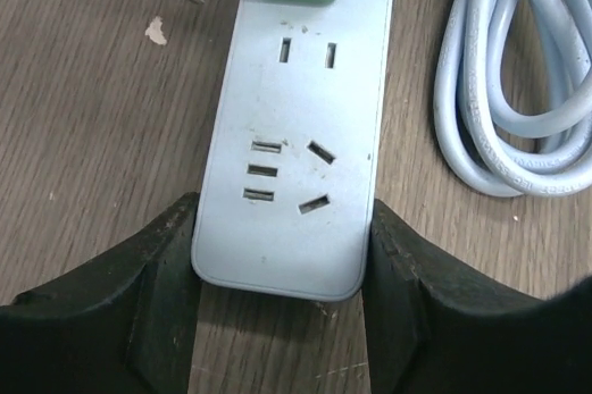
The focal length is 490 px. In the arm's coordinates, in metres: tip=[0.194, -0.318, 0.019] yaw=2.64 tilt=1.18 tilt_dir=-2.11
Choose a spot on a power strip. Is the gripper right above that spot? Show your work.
Power strip: pixel (297, 117)
Going straight down, the gripper lands at: (279, 207)
Gap right in the image ≈ 0.002 m
Gap up in the image ≈ 0.018 m
Image right, in the arm's axes = (cos(yaw), sin(yaw)) = (cos(2.64), sin(2.64)) = (-0.877, 0.481)
Image up, in the arm's axes = (-sin(yaw), cos(yaw)) = (-0.481, -0.877)
Move = gap right · image right + gap up · image up = 0.002 · (-0.877, 0.481) + 0.018 · (-0.481, -0.877) = (-0.010, -0.015) m
New position = tip + move = (0.194, -0.318) + (-0.010, -0.015) = (0.184, -0.333) m
Length of the move = √((-0.010)² + (-0.015)²) = 0.018 m
Lined up (within 0.02 m)? 0.018 < 0.02, so yes
